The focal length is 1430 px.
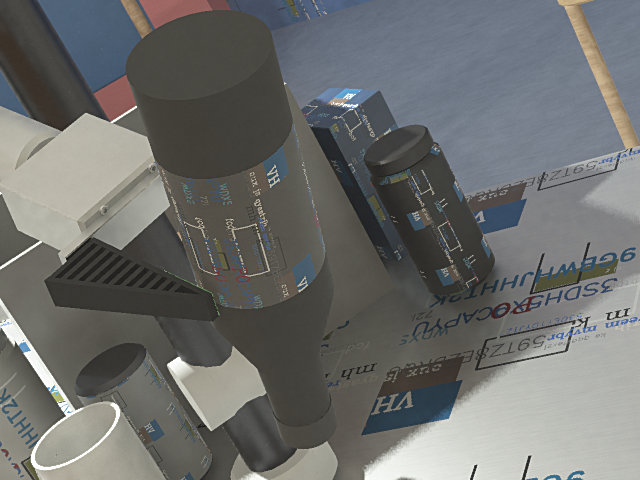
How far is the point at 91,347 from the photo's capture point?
3.968 feet

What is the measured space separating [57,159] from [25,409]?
0.588 meters

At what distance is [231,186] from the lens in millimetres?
577

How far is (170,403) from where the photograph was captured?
3.806ft

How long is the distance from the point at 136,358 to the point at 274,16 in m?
3.980

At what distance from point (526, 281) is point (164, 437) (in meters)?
0.329

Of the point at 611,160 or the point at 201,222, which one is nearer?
the point at 201,222

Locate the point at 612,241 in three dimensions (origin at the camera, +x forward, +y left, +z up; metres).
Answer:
(1.200, -0.245, -0.001)

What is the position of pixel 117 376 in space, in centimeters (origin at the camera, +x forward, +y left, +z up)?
(112.9, 16.0, -10.8)

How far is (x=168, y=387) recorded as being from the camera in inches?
45.97

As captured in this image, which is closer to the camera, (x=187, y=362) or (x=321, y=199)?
(x=187, y=362)

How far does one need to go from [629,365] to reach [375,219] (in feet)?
1.182

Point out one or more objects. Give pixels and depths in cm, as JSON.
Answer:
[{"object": "bottle", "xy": [242, 201], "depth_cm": 58.3}]

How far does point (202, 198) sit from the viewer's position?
0.582 m

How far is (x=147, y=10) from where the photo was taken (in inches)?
177.20

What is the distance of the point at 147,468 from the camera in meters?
1.101

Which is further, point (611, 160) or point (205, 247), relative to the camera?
point (611, 160)

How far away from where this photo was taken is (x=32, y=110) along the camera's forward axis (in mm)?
955
